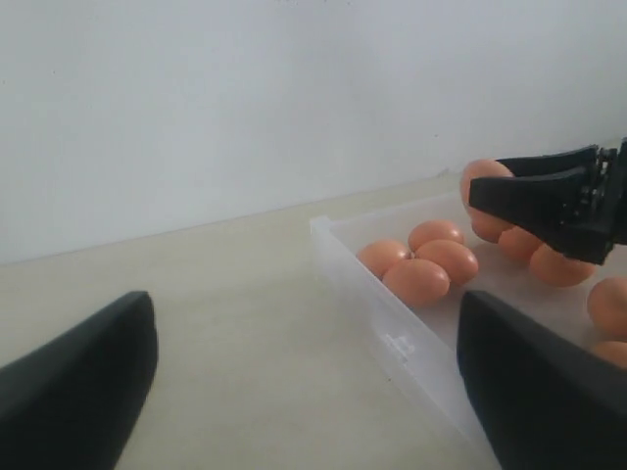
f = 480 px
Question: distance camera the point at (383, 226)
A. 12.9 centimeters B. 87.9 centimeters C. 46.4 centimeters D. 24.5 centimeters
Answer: C.

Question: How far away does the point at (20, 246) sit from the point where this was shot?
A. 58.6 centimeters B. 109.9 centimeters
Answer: A.

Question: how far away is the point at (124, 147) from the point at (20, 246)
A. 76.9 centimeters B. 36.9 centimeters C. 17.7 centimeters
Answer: C.

